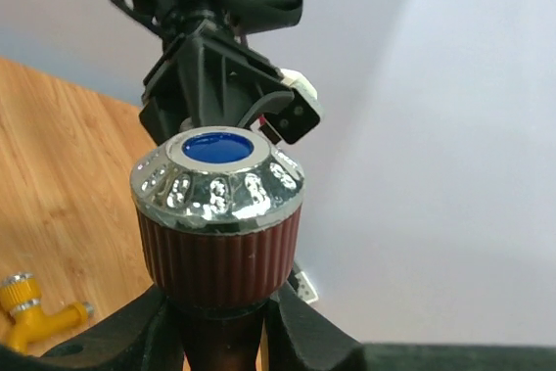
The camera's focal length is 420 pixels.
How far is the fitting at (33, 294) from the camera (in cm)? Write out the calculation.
True size ≈ 7.1 cm
Edge pixels: (23, 272), (53, 335)
Size in pixels = √((53 - 23)² + (335 - 272)²) = 70 px
Distance = focal length × true size / size in pixels = 420 × 7.1 / 70 = 42.6 cm
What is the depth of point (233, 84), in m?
0.295
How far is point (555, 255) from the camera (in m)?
0.644
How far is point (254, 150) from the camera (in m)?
0.092
